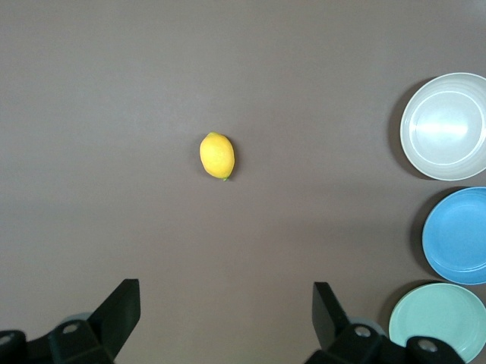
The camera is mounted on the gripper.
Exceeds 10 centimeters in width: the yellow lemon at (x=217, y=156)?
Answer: no
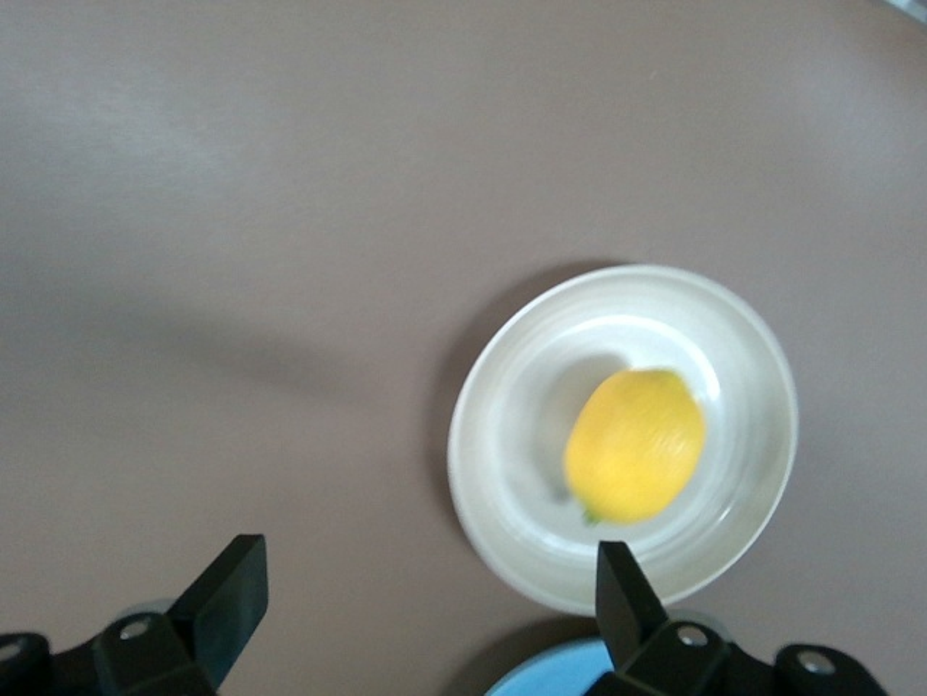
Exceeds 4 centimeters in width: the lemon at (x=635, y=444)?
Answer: yes
